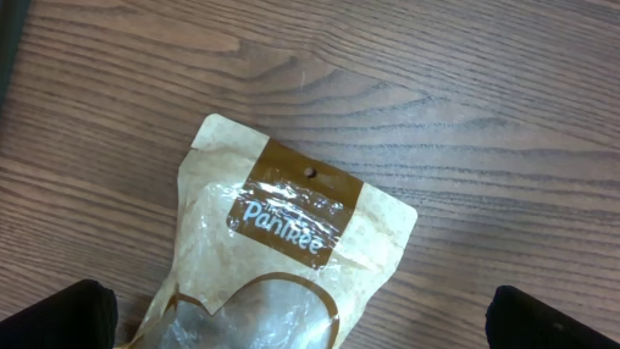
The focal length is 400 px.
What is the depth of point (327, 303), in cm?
25.3
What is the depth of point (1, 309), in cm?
27.1
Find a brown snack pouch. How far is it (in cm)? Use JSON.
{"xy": [293, 233], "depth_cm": 25.0}
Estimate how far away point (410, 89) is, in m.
0.267
